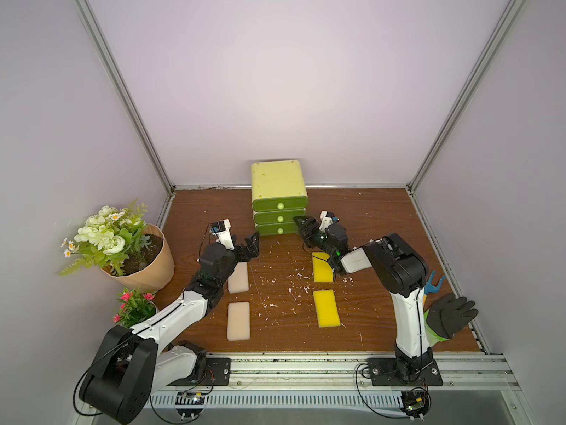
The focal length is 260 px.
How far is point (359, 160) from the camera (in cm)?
113.7
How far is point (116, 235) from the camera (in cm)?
69.4
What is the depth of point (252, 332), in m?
0.83
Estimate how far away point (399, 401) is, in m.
0.71
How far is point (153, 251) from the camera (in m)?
0.88
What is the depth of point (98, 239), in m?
0.67
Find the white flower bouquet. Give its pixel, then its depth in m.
(107, 238), 0.669 m
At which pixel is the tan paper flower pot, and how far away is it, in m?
(158, 274), 0.792 m
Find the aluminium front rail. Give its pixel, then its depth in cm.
(251, 373), 76.3 cm
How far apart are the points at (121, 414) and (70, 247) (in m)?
0.43
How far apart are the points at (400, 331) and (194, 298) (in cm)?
51.1
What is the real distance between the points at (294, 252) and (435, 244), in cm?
60.2
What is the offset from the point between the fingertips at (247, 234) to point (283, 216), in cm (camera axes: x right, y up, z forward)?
12.5, 5.8, 12.2
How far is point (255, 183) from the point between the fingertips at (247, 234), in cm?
20.2
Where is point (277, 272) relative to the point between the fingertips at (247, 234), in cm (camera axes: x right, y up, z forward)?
10.0, -15.0, 11.2
